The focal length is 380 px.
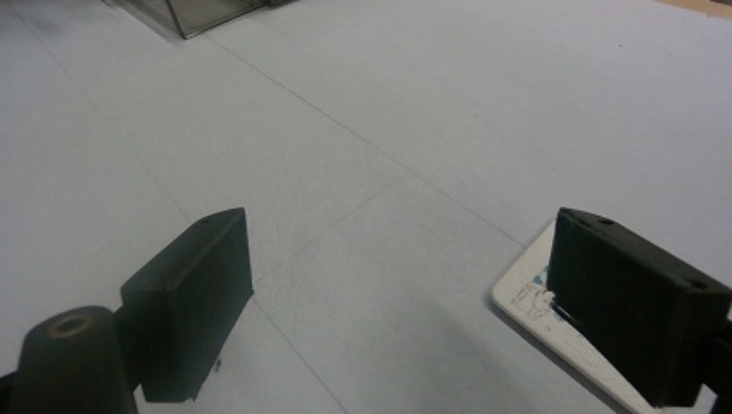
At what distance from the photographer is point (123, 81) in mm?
237

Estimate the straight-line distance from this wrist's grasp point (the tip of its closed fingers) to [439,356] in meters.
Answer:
0.047

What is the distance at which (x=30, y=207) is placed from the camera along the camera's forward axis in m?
0.170

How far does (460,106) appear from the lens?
21.8cm

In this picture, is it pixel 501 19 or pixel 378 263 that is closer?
pixel 378 263

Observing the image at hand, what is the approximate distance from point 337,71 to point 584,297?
20.3cm

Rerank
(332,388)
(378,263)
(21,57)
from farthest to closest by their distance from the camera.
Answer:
1. (21,57)
2. (378,263)
3. (332,388)

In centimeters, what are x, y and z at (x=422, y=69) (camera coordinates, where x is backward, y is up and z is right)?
(-24.4, 9.0, 3.8)

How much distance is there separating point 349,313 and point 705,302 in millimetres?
100

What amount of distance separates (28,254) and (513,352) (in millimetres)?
194

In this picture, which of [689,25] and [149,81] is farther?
[689,25]

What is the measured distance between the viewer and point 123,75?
242mm

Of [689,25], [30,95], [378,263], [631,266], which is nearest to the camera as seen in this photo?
[631,266]

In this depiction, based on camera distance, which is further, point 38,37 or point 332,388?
point 38,37

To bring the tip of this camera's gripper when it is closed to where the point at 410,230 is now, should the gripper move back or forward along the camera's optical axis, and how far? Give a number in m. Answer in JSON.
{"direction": "forward", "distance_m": 0.049}

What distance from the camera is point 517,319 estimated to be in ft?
0.427

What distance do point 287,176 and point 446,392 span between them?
0.381ft

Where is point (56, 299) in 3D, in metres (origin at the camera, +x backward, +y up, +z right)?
(-0.141, -0.035, -0.117)

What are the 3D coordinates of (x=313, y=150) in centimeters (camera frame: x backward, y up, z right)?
(-19.4, 2.9, -2.6)

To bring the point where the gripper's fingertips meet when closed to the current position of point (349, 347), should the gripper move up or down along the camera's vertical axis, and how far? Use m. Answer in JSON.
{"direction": "down", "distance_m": 0.040}

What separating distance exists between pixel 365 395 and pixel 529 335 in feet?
0.199

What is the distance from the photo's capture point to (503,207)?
0.553 feet

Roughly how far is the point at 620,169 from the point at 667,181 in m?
0.020

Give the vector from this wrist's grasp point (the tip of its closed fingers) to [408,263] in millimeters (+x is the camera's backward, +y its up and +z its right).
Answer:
(-38, -14, 9)

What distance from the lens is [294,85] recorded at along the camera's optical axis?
233 millimetres

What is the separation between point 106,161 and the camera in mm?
190

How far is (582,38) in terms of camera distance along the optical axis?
26.9 centimetres
